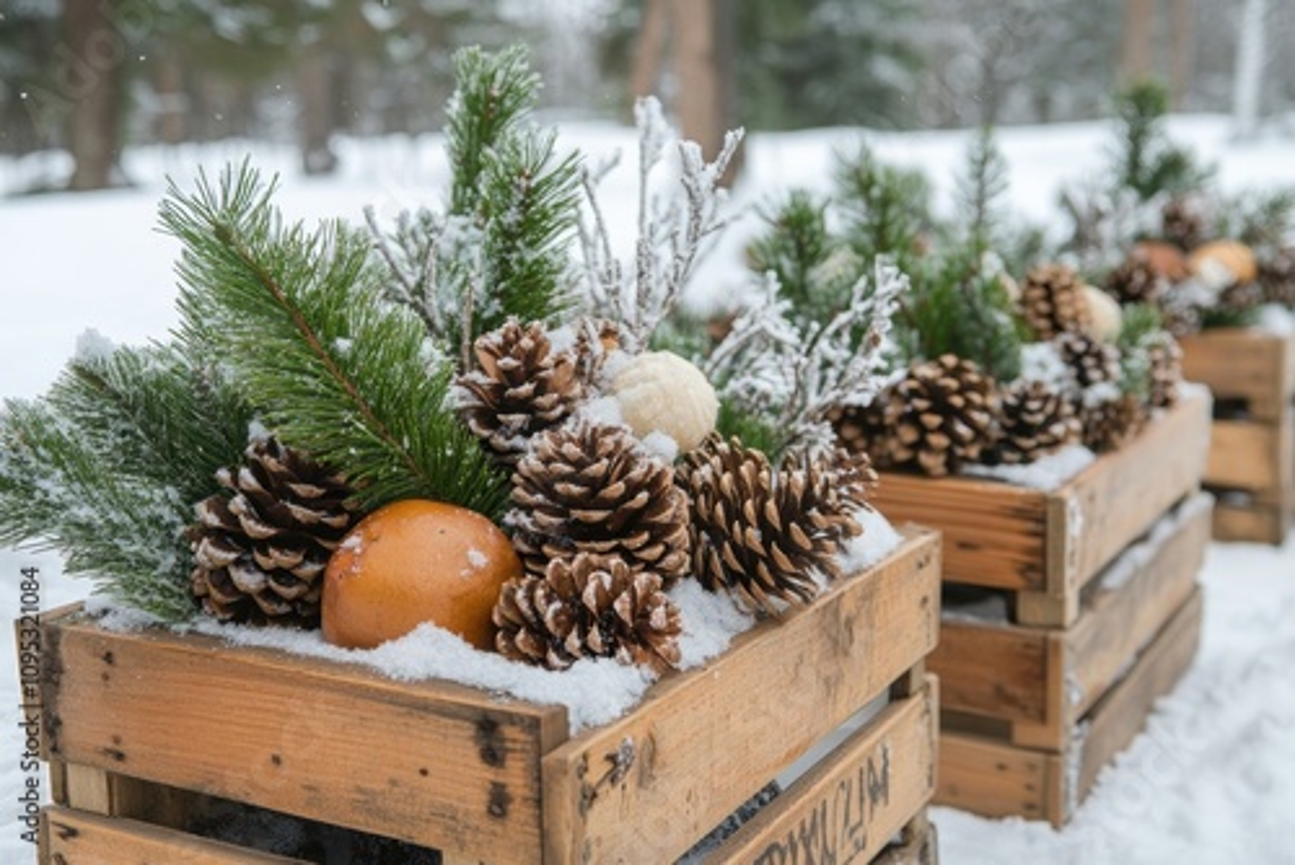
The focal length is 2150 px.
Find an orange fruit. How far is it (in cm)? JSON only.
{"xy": [418, 576], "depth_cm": 83.2}
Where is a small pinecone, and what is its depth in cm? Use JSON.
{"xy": [589, 615], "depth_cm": 82.0}
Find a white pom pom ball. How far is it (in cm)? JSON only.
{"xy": [666, 397], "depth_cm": 91.8}
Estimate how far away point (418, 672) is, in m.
0.811
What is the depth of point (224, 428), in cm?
89.5
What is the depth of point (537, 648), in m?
0.812
